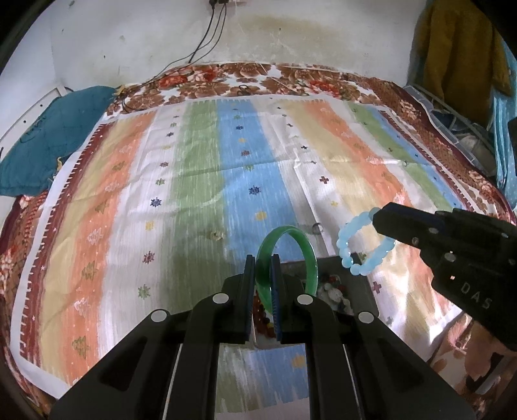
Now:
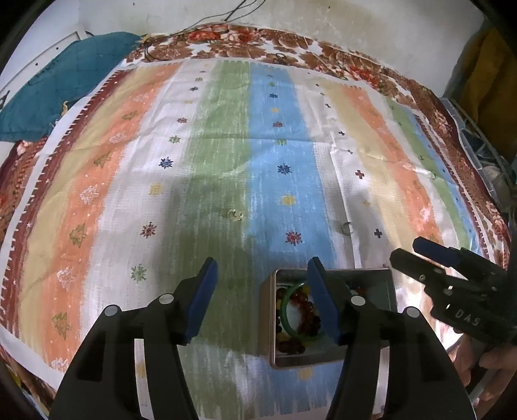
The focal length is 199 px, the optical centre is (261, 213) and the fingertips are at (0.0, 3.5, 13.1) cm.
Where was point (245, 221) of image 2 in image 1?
[225, 239]
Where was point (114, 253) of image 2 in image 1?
[122, 280]
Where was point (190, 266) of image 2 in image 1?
[184, 280]
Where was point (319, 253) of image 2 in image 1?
[292, 254]
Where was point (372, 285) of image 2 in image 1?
[345, 271]
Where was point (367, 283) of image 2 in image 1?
[341, 270]
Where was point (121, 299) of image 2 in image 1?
[132, 316]
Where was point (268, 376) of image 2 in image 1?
[264, 367]
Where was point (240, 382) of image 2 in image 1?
[239, 374]
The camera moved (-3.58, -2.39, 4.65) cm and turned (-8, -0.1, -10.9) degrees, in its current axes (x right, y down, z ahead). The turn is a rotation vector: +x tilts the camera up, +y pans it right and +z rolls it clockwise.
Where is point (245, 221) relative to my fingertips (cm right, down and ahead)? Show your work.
Match in image 1: (225, 239)
Lens distortion: small
With the camera's turn undone = (225, 239) rotated by (8, 0.1, 10.9) degrees = (224, 204)
Disparity in x = 224 - 245 = -21 px
Pixels from centre = 224 - 261 = -37 px
Depth = (focal length * move right - pixels from centre * move ahead) / disparity = (199 * (-3.58) - (-37) * 4.65) / (-21) = (-712.42 - (-172.05)) / (-21) = -540.37 / (-21) = 25.7 cm
Right of the camera = (x - centre x) * depth / focal length = (245 - 261) * 25.7 / 199 = -2.1 cm
Down from the camera = (y - centre y) * depth / focal length = (221 - 213) * 25.7 / 199 = 1.0 cm
From the fingertips = (right, down, depth) - fingertips = (-2.1, 1.0, 25.7) - (0.0, 3.5, 13.1) = (-2.1, -2.5, 12.6) cm
If I closed now, would that point be between the fingertips? no
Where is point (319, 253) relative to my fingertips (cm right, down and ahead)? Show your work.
Match in image 1: (292, 254)
Lens distortion: small
With the camera's turn undone = (292, 254) rotated by (8, 0.1, 10.9) degrees = (286, 231)
Disparity in x = 286 - 319 = -33 px
Pixels from centre = 286 - 261 = 25 px
Depth = (focal length * move right - pixels from centre * move ahead) / disparity = (199 * (-3.58) - 25 * 4.65) / (-33) = (-712.42 - 116.25) / (-33) = -828.67 / (-33) = 25.1 cm
Right of the camera ~ 7.6 cm
Down from the camera ~ 5.3 cm
From the fingertips = (right, down, depth) - fingertips = (7.6, 5.3, 25.1) - (0.0, 3.5, 13.1) = (7.6, 1.8, 12.0) cm
If I closed now, would that point be between the fingertips? no
